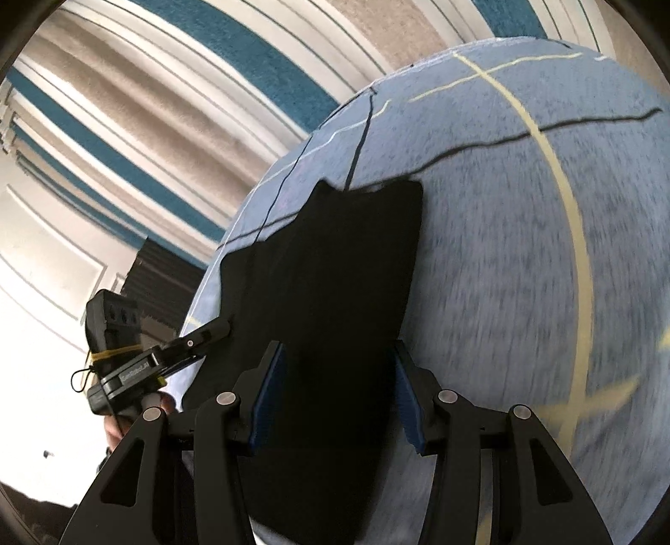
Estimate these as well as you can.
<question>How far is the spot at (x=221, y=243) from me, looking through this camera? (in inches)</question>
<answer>19.2 inches</answer>
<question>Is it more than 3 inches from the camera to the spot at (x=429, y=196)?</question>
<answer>Yes</answer>
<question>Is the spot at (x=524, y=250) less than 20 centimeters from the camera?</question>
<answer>Yes</answer>
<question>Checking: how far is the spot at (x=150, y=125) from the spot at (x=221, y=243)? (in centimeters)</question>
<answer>46.9 centimeters</answer>
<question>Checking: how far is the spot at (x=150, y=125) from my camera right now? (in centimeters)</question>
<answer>51.7 centimeters</answer>
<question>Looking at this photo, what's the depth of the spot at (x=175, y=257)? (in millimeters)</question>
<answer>1167 millimeters</answer>
